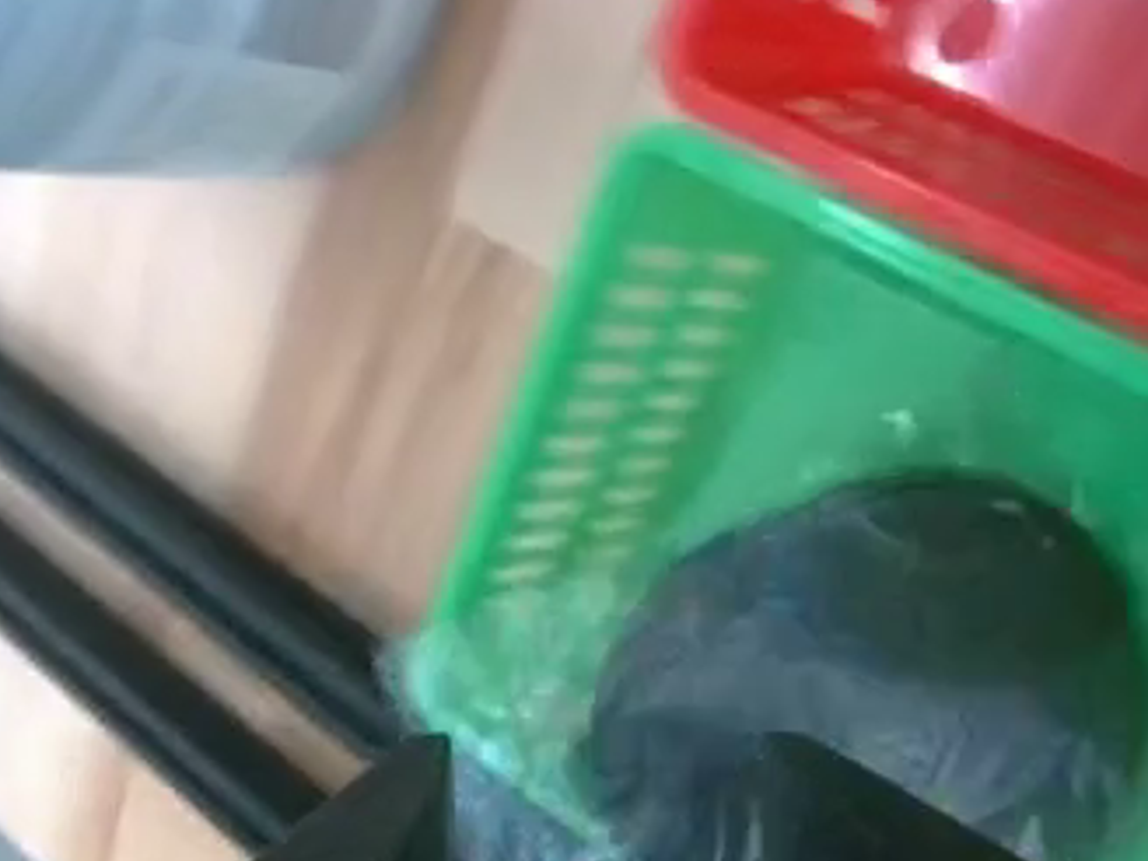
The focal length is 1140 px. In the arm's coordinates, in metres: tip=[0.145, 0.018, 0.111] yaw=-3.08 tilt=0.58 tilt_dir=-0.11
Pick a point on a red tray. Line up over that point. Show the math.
Red tray: pixel (1051, 99)
Going straight down, the gripper lands at: (942, 548)
Offset right in the image ≈ 0.013 m
Offset up in the image ≈ 0.076 m
Image right, in the arm's axes = (cos(yaw), sin(yaw)) = (cos(-3.08), sin(-3.08)) = (-0.998, -0.062)
Image up, in the arm's axes = (-sin(yaw), cos(yaw)) = (0.062, -0.998)
Move = offset right × image right + offset up × image up = 0.013 × (-0.998, -0.062) + 0.076 × (0.062, -0.998) = (-0.008, -0.077) m
Target = tip + move = (0.145, 0.018) + (-0.008, -0.077) = (0.137, -0.059) m
Length of the move = √((-0.008)² + (-0.077)²) = 0.077 m
Lined up already (within 0.02 m)? 0.077 ≥ 0.02, so no
